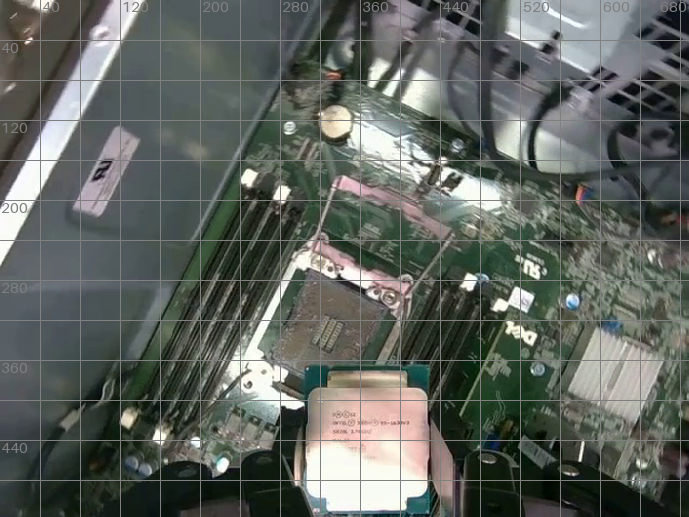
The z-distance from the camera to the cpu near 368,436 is 14.4 centimeters.
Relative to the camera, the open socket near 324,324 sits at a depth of 25.0 centimeters.
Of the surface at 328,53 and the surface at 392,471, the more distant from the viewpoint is the surface at 328,53.
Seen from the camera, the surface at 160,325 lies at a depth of 25.0 centimeters.
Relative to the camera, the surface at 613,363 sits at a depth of 23.8 centimeters.
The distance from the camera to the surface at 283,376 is 24.8 centimeters.
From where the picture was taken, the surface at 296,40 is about 25.0 centimeters away.
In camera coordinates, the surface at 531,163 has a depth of 26.1 centimeters.
